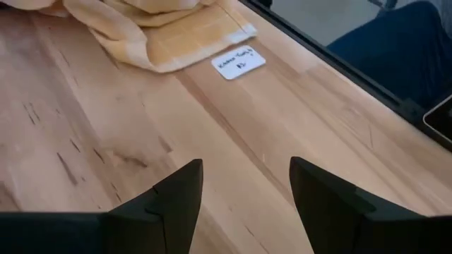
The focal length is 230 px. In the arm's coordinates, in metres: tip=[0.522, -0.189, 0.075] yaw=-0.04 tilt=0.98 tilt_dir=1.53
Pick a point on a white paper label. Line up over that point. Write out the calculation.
White paper label: at (237, 61)
Going straight down, the gripper lands at: (242, 212)
Offset right in the picture ≈ 0.001 m
Offset up in the picture ≈ 0.157 m
Picture right, in the arm's axes = (cos(yaw), sin(yaw)) = (cos(-0.04), sin(-0.04)) = (0.999, -0.040)
Picture up, in the arm's axes = (-sin(yaw), cos(yaw)) = (0.040, 0.999)
Move = offset right × picture right + offset up × picture up = 0.001 × (0.999, -0.040) + 0.157 × (0.040, 0.999) = (0.007, 0.157) m
New position = tip + move = (0.522, -0.189) + (0.007, 0.157) = (0.529, -0.032) m
Distance to move = √(0.007² + 0.157²) = 0.157 m
Lined up already (within 0.02 m)? 0.157 ≥ 0.02, so no
